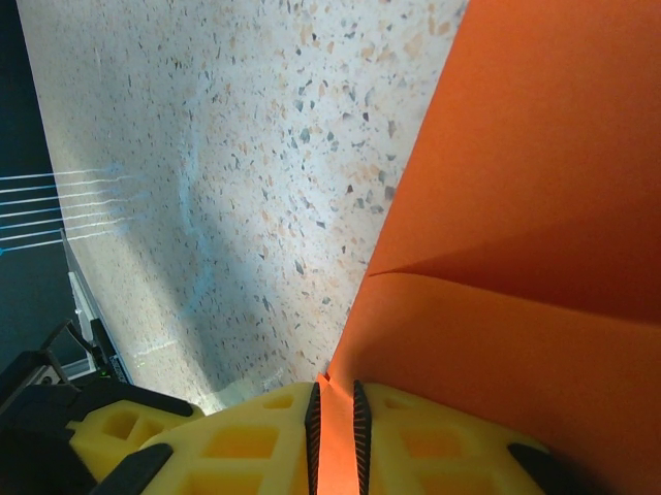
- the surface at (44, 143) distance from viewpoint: 551 mm
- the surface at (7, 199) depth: 563 mm
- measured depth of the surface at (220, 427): 68 mm
